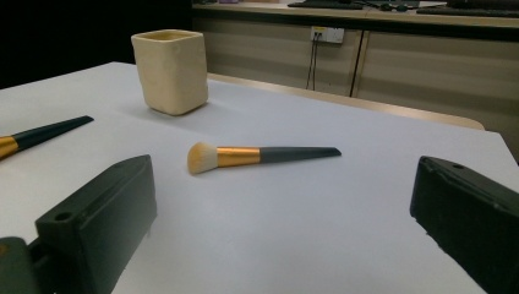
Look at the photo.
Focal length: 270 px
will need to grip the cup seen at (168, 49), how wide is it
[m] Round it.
approx. 0.10 m
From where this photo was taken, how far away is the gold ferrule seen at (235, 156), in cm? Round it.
approx. 29 cm
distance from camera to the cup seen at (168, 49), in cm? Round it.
approx. 34 cm
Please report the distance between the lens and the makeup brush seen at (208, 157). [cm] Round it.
approx. 28 cm
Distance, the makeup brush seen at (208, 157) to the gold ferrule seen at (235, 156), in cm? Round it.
approx. 3 cm
